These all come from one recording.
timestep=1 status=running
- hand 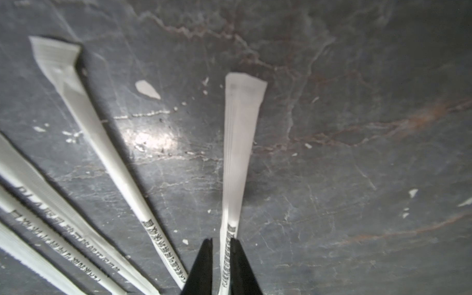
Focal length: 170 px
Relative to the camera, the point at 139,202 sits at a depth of 93 millimeters.
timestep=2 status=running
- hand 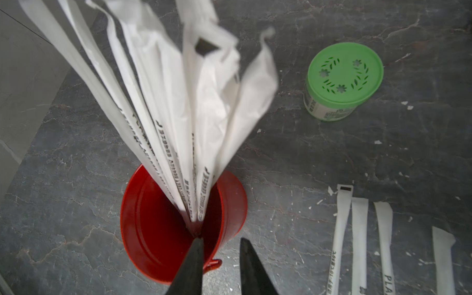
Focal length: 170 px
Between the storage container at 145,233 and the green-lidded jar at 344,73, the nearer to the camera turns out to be the storage container.
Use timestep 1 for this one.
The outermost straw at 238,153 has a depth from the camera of 83 millimeters.
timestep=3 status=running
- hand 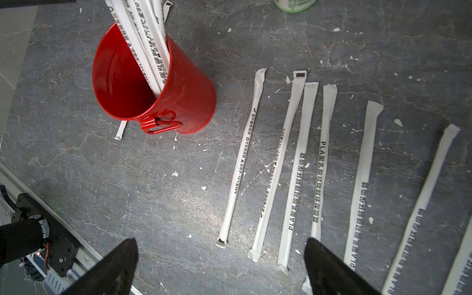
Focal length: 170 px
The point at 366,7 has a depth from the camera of 216 millimeters.
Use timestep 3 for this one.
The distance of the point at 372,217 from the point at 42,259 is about 568 millimeters.
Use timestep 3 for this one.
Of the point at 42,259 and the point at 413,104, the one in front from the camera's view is the point at 413,104.
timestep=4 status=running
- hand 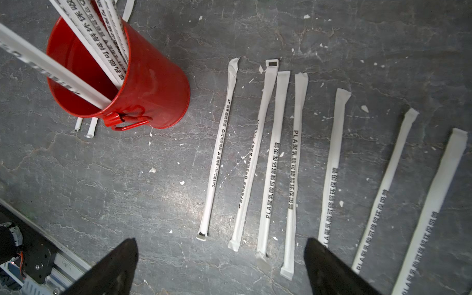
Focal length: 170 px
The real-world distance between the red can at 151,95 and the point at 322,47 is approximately 203 millimeters.
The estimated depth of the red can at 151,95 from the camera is 165 millimeters.
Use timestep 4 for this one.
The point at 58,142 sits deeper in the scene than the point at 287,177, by 63 millimeters.
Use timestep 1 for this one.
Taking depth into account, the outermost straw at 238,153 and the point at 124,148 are 52 millimeters apart.
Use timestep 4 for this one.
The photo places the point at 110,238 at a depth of 273 millimeters.
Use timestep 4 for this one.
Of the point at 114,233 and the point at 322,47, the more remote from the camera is the point at 114,233.
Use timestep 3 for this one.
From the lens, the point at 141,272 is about 276 millimeters away.
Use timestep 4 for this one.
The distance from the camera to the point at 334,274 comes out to 74 millimeters.
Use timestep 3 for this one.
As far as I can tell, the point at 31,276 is 317 millimeters from the camera.
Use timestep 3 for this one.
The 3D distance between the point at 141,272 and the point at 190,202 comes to 143 millimeters.
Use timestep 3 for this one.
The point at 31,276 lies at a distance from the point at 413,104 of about 677 millimeters.
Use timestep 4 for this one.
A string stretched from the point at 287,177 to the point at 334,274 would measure 154 millimeters.
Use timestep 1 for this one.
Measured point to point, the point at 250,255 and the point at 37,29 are 168 millimeters apart.
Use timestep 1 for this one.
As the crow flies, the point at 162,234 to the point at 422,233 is 198 millimeters.
